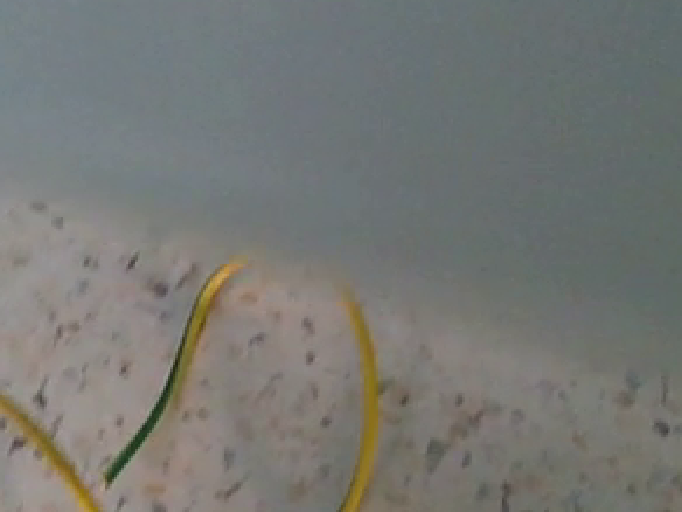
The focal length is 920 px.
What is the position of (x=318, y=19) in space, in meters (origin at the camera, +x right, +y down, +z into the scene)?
(-0.004, -0.035, 0.145)

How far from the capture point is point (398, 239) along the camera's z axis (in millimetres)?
132

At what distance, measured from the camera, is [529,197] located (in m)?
0.13

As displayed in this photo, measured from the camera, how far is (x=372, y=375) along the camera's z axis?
0.13m

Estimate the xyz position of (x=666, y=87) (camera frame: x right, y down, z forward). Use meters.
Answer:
(0.043, -0.022, 0.129)

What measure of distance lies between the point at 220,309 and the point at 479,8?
0.188 feet

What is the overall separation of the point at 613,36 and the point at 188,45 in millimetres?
64

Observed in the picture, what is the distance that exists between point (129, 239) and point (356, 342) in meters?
0.04

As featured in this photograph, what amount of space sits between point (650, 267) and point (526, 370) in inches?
0.83

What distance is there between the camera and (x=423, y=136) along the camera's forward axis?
5.35 inches

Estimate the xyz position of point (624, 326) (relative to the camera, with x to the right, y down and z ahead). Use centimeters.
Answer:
(3.7, 0.9, 12.2)

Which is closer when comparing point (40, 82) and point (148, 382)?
point (148, 382)

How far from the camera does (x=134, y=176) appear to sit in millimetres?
145

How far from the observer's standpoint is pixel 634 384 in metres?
0.12

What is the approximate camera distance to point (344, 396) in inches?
4.99

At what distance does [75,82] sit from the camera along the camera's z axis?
0.503 feet

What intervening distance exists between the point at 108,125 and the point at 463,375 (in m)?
0.07

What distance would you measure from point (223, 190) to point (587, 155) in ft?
0.17

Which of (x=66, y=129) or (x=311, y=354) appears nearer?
(x=311, y=354)

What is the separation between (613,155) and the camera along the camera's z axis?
129 millimetres

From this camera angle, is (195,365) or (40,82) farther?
(40,82)
